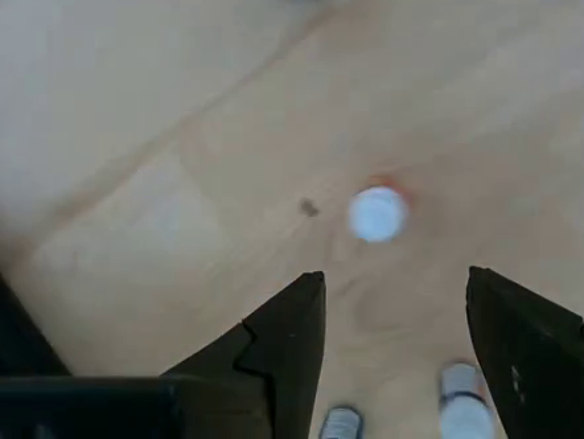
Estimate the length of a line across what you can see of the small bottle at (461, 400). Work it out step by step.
Actual span ≈ 1.6 cm
Edges: (441, 400), (484, 400)
Span in the image = 484 - 441 = 43 px
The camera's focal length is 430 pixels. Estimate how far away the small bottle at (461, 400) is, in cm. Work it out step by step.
Distance = focal length × actual span / span in the image = 430 × 1.6 / 43 = 16.0 cm
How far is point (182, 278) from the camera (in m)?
0.197
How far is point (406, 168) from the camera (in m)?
0.171
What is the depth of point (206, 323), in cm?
19.9
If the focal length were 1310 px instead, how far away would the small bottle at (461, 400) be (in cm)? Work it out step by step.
Distance = focal length × actual span / span in the image = 1310 × 1.6 / 43 = 48.7 cm
